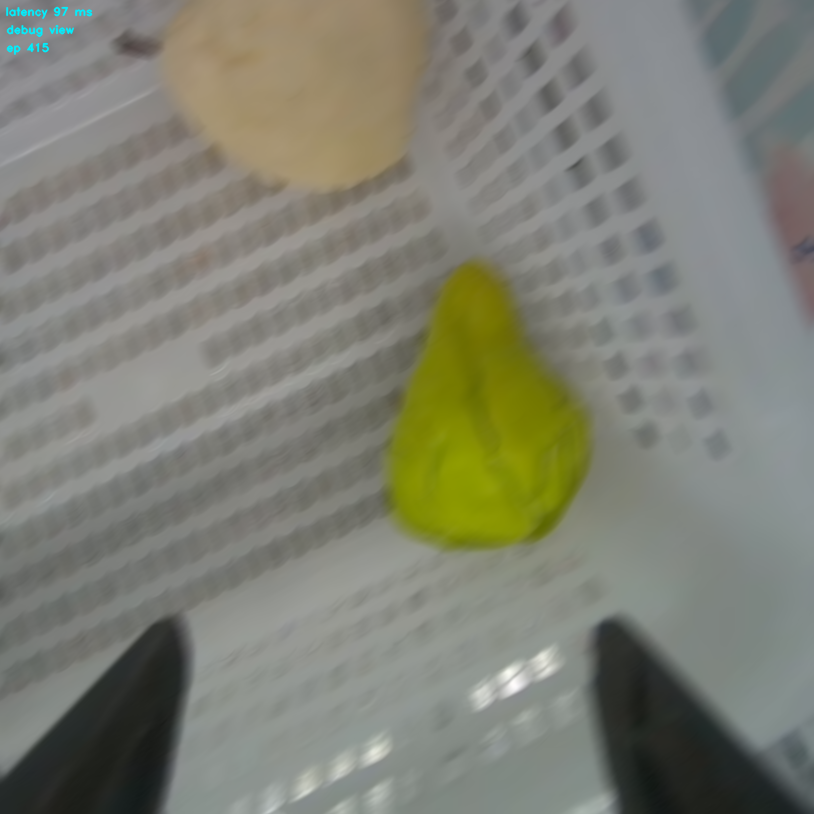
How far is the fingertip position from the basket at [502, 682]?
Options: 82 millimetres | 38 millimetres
82 millimetres
